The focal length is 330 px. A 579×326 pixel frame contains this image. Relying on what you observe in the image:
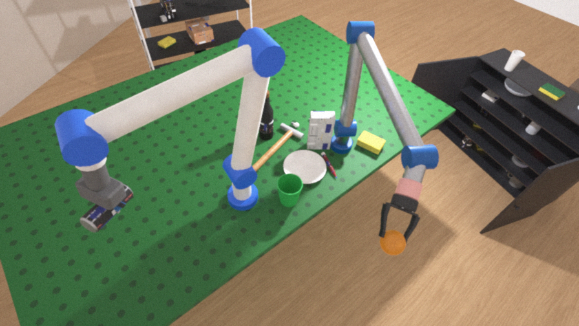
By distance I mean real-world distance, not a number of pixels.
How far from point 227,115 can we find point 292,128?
30.3 centimetres

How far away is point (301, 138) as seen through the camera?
54.09 inches

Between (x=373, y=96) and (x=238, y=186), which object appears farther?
(x=373, y=96)

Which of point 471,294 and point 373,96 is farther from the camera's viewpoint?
point 471,294

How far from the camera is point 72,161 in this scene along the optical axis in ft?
2.153

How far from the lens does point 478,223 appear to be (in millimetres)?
2137

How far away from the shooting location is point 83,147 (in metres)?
0.649

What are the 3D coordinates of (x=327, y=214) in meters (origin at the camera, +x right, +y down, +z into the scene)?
(0.247, 0.335, 2.132)

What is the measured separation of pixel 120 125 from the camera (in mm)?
677

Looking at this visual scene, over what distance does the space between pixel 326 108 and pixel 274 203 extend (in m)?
0.570

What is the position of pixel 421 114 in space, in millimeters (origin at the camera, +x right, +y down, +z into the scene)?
(612, -227, 1519)

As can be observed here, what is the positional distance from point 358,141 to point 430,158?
50.1cm

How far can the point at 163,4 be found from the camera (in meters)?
2.159

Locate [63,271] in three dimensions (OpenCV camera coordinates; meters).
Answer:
(-0.687, 0.331, 0.994)

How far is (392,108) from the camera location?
93.3 cm

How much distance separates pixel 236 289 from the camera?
180.7 centimetres

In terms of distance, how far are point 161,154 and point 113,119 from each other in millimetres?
651

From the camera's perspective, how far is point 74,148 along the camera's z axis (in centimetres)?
63.9

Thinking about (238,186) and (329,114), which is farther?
(329,114)

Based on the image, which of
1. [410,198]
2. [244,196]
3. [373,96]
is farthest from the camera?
[373,96]

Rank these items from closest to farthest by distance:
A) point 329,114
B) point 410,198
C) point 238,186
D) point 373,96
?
1. point 410,198
2. point 238,186
3. point 329,114
4. point 373,96

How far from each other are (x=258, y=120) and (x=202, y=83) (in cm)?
22.0

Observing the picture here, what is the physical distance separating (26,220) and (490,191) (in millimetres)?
2596
